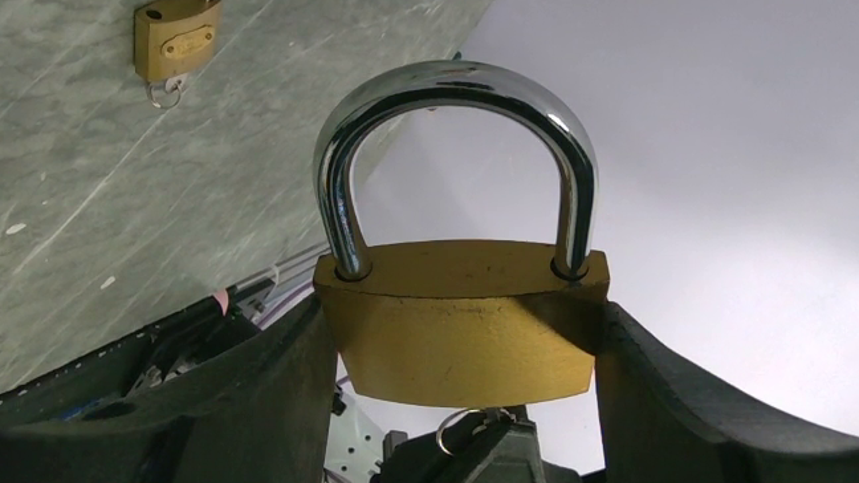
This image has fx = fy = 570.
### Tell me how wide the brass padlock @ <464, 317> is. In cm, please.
5.5 centimeters

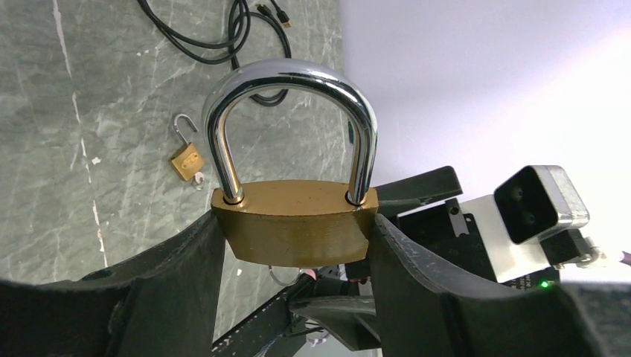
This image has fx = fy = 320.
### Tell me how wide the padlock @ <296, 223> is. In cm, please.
5.3 centimeters

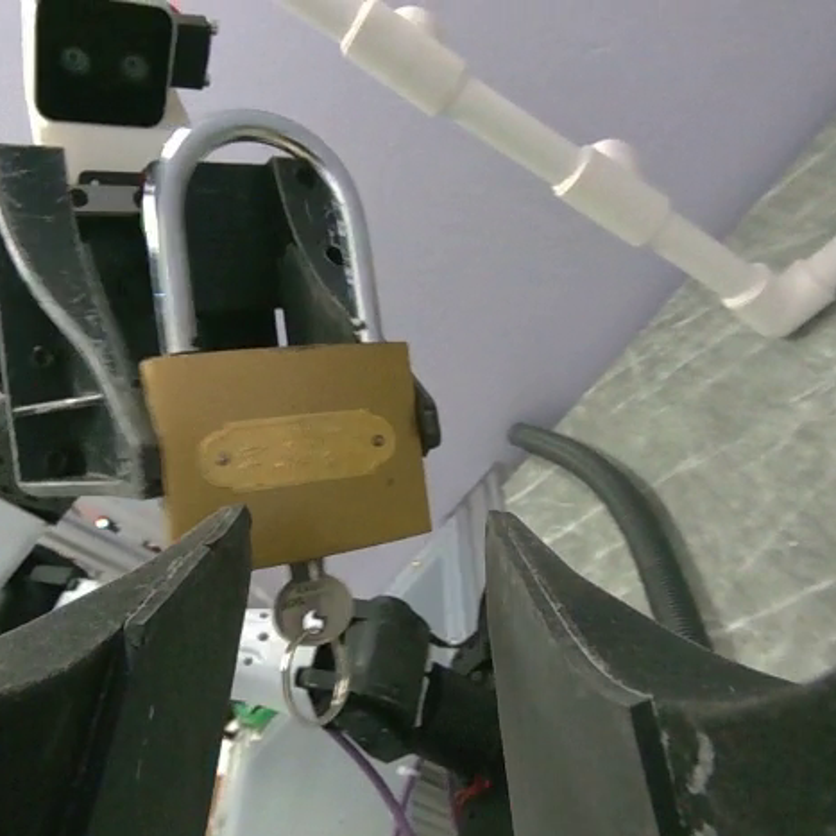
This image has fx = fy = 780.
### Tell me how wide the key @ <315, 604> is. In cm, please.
1.9 centimeters

